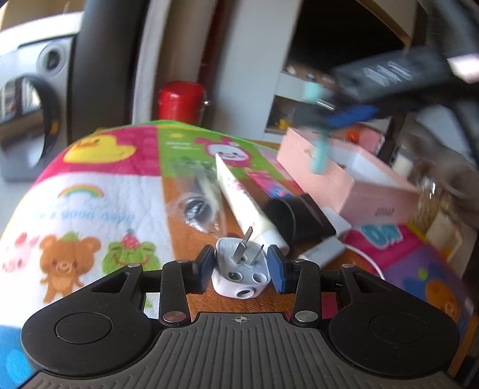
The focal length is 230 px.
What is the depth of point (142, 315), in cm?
5.7
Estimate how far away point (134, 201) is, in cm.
22.0
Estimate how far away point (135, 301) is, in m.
0.07
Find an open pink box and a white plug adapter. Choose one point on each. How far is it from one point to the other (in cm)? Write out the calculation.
Open pink box: pixel (344, 179), depth ~ 25.1 cm
White plug adapter: pixel (241, 264), depth ~ 13.2 cm
Offset across the image ~ 14.0 cm
Depth offset = 25.1 - 13.2 = 11.9 cm
Distance = sqrt(offset across the image**2 + depth offset**2) = sqrt(14.0**2 + 11.9**2) = 18.4 cm
